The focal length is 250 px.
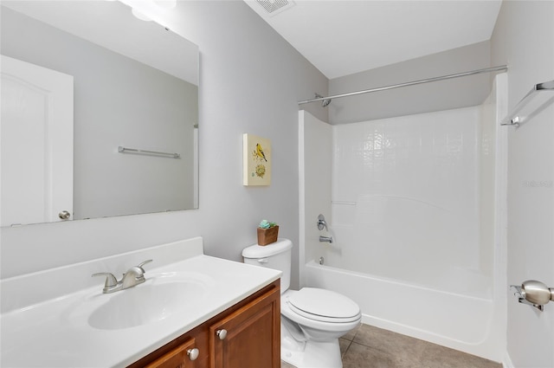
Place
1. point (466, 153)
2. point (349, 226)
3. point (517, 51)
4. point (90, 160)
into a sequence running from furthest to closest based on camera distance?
point (349, 226)
point (466, 153)
point (517, 51)
point (90, 160)

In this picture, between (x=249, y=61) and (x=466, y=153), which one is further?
(x=466, y=153)

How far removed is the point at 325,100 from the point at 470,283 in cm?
208

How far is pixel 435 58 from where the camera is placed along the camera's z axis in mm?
2479

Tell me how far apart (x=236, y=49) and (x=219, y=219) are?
112 cm

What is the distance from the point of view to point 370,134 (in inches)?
108

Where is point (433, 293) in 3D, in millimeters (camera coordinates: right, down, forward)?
(1138, 794, 1835)

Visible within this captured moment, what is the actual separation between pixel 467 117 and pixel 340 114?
122 cm

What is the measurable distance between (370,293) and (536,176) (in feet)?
4.51

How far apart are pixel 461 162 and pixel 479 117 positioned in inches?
16.2

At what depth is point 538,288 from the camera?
767 millimetres

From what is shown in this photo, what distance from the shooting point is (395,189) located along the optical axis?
262 centimetres

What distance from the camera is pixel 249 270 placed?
3.67 feet

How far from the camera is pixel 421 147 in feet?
8.19

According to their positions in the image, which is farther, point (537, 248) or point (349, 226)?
point (349, 226)

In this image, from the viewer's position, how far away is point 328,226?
2.85m

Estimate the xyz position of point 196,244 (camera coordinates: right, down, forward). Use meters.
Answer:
(-0.43, 0.32, 1.33)

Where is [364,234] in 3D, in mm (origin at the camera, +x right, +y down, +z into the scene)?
(954, 545, 2736)

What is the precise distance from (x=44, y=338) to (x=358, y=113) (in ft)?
9.67

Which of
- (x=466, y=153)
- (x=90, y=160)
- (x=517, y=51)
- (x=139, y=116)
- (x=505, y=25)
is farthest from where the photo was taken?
(x=466, y=153)

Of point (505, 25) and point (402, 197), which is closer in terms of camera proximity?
point (505, 25)

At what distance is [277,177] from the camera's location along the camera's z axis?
206cm

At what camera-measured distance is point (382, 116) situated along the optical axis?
2736mm
